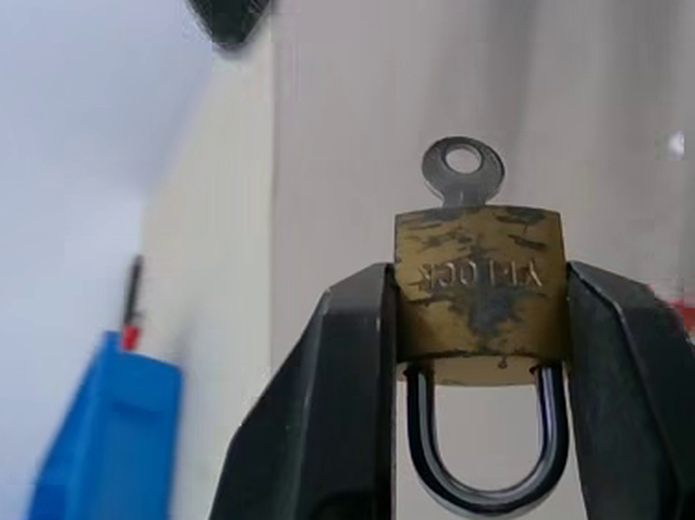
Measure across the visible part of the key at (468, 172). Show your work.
Real span ≈ 1.2 cm
Edges: (423, 172), (504, 172)
Apparent span = 504 - 423 = 81 px
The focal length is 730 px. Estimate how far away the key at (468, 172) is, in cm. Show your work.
Distance = focal length * real span / apparent span = 730 * 1.2 / 81 = 10.8 cm
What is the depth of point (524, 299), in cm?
9.0
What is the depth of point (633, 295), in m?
0.083
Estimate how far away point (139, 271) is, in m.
0.872
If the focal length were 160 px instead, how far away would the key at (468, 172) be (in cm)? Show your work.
Distance = focal length * real span / apparent span = 160 * 1.2 / 81 = 2.4 cm
